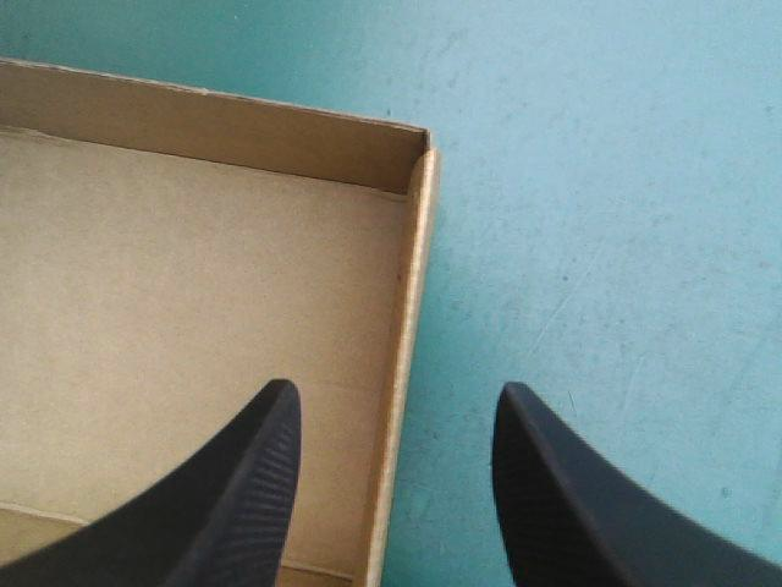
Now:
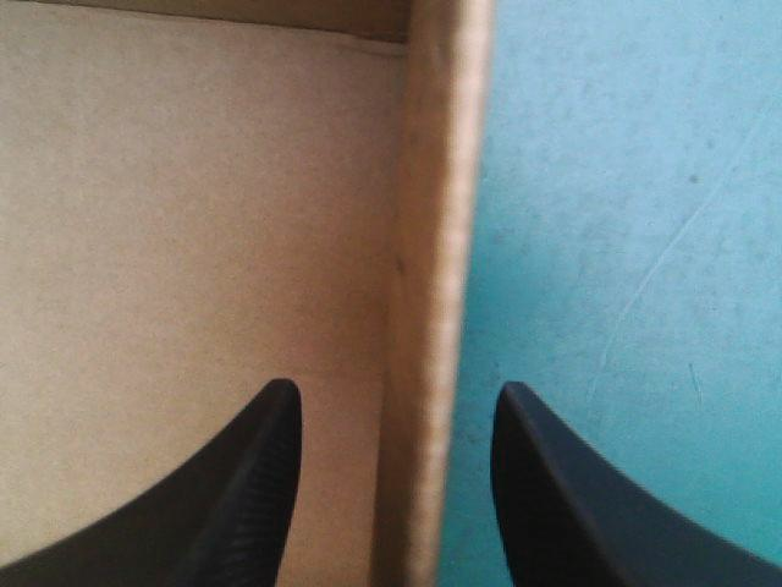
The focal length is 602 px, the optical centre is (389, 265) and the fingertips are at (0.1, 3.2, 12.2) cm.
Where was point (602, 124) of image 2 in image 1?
[513, 244]
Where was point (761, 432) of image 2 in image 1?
[615, 438]
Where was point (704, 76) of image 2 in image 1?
[569, 222]
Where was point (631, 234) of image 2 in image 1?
[530, 308]
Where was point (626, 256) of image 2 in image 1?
[528, 321]
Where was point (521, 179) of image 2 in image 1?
[468, 272]
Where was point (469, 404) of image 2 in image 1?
[433, 411]
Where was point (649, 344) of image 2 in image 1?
[543, 376]
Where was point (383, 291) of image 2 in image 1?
[386, 333]
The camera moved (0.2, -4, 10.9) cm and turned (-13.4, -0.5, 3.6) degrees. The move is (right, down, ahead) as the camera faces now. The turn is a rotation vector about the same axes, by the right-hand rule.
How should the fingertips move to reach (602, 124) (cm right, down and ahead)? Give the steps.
Match in image 1: (513, 244)
Lens distortion: small
Without the rotation = (513, 244) rotated by (13.4, 0.5, -3.6) degrees = (517, 91)
Disparity in x = 517 - 602 = -85 px
Pixels from centre = 517 - 389 = 128 px
Depth = (focal length * move right - pixels from centre * move ahead) / disparity = (602 * 0.2 - 128 * 10.9) / (-85) = (120.4 - 1395.2) / (-85) = -1274.8 / (-85) = 15.0 cm
Right of the camera = (x - centre x) * depth / focal length = (602 - 389) * 15.0 / 602 = 5.3 cm
Down from the camera = (y - centre y) * depth / focal length = (124 - 265) * 15.0 / 602 = -3.5 cm
Offset = (right, down, depth) - fingertips = (5.3, -3.5, 15.0) - (0.1, 3.2, 12.2) = (5.2, -6.7, 2.8) cm
Between the fingers? no
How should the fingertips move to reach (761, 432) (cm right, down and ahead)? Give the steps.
Match in image 1: (615, 438)
Lens distortion: small
Without the rotation = (615, 438) rotated by (13.4, 0.5, -3.6) degrees = (619, 279)
Disparity in y = 279 - 432 = -153 px
Pixels from centre = 279 - 265 = 14 px
Depth = (focal length * move down - pixels from centre * move ahead) / disparity = (602 * (-4) - 14 * 10.9) / (-153) = (-2408 - 152.6) / (-153) = -2560.6 / (-153) = 16.7 cm
Right of the camera = (x - centre x) * depth / focal length = (761 - 389) * 16.7 / 602 = 10.3 cm
Down from the camera = (y - centre y) * depth / focal length = (432 - 265) * 16.7 / 602 = 4.6 cm
Offset = (right, down, depth) - fingertips = (10.3, 4.6, 16.7) - (0.1, 3.2, 12.2) = (10.2, 1.4, 4.5) cm
Between the fingers? no
